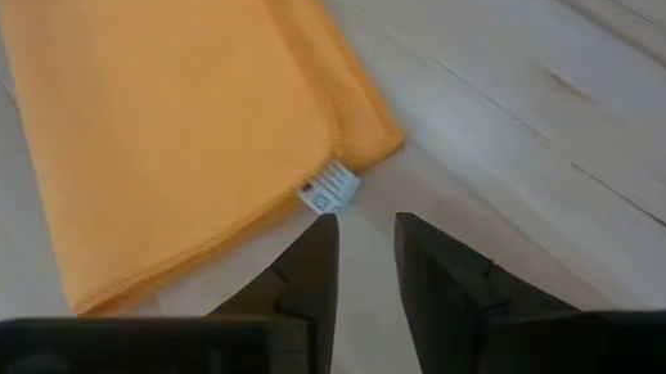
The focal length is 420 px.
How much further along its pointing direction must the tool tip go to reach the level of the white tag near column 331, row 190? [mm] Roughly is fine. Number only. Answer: 50
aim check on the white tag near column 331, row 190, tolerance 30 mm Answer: Yep
